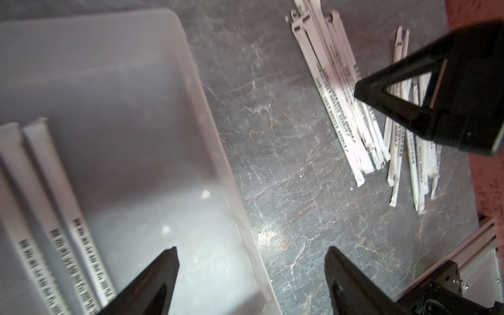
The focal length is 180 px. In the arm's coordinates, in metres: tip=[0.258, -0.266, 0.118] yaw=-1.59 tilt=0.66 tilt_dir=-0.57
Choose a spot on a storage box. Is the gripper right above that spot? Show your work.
Storage box: at (122, 95)
Spot straight below the gripper: (214, 214)
Offset right in the image: about -0.088 m
Offset up in the image: about 0.109 m
Image right, in the arm's axes = (cos(yaw), sin(yaw)) = (cos(-1.59), sin(-1.59)) = (-0.019, -1.000)
Image up, in the arm's axes = (-sin(yaw), cos(yaw)) = (1.000, -0.019)
Move = offset right * image right + offset up * image up = -0.088 * (-0.019, -1.000) + 0.109 * (1.000, -0.019) = (0.111, 0.086) m
Goal = tip + move = (0.258, -0.266) + (0.111, 0.086) = (0.369, -0.180) m
Length of the move = sqrt(0.111^2 + 0.086^2) = 0.140 m
Lined up (within 0.02 m)? 0.140 >= 0.02, so no
